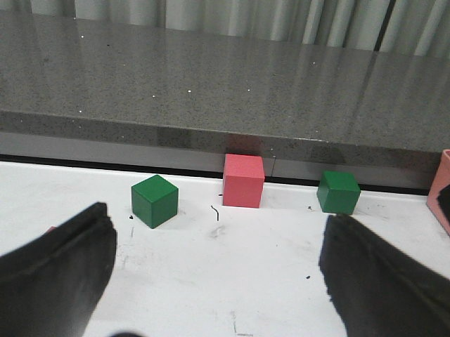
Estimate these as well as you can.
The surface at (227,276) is 0 centimeters above the table.
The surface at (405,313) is 29 centimeters above the table.
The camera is 36 centimeters above the table.
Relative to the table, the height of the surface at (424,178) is 4 centimeters.
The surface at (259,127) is 9 centimeters above the table.
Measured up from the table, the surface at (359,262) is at 29 centimeters.
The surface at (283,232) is 0 centimeters above the table.
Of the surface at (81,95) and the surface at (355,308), the surface at (355,308) is higher.
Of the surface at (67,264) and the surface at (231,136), the surface at (231,136) is lower.
